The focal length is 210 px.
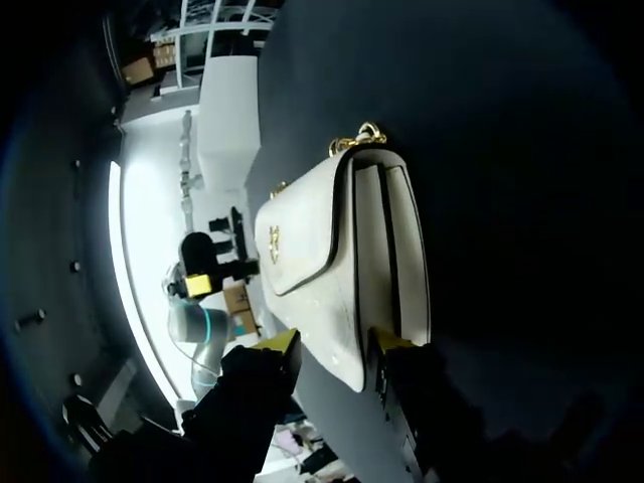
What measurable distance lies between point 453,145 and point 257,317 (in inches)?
110.20

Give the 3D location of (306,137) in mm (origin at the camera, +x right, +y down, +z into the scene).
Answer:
(-30, -130, 220)

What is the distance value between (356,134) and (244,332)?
9.139ft

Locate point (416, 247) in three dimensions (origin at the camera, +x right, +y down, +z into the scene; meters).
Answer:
(0.045, -0.002, 0.111)

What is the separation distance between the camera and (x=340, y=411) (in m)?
0.31

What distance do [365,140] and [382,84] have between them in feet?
0.15

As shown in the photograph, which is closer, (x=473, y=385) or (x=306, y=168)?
(x=473, y=385)

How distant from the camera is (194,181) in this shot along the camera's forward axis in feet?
5.49

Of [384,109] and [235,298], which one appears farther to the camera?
[235,298]

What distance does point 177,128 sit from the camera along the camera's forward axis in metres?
1.72

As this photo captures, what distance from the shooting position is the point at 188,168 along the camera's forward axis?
5.386 feet

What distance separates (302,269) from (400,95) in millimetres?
126

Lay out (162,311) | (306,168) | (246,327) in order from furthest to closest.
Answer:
(246,327)
(162,311)
(306,168)

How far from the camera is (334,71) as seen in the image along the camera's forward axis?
14.8 cm

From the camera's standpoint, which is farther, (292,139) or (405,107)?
(292,139)

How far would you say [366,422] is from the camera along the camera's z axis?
0.735 ft

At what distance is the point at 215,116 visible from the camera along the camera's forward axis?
0.36 m

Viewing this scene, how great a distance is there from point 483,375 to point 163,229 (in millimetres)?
2476

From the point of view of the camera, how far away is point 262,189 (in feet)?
1.49

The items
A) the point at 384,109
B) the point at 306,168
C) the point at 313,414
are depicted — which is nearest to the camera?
the point at 384,109

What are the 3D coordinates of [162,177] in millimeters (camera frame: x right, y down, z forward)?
(-1818, -777, 1646)

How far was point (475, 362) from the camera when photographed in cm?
9.1

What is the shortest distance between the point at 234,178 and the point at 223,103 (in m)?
0.27
